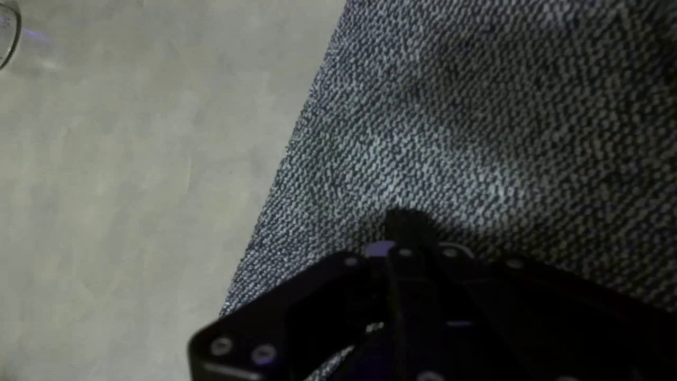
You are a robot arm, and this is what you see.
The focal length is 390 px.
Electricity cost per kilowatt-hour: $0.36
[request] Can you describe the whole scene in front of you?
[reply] A dark grey, speckled woven fabric covers much of the view, next to a plain pale surface on the left. My black gripper reaches in from the bottom, and the curved edge of something clear shows in the top left corner.
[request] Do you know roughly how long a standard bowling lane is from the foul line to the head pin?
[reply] About 18.3 metres (60 feet)
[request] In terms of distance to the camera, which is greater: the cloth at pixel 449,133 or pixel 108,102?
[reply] pixel 108,102
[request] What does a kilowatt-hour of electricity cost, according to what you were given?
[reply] $0.36
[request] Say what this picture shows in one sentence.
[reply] A black robot gripper is over a coarse, dark grey fabric lying on a pale surface.
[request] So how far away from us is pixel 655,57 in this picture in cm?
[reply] 13.3
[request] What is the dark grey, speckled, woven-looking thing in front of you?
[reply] A piece of fabric
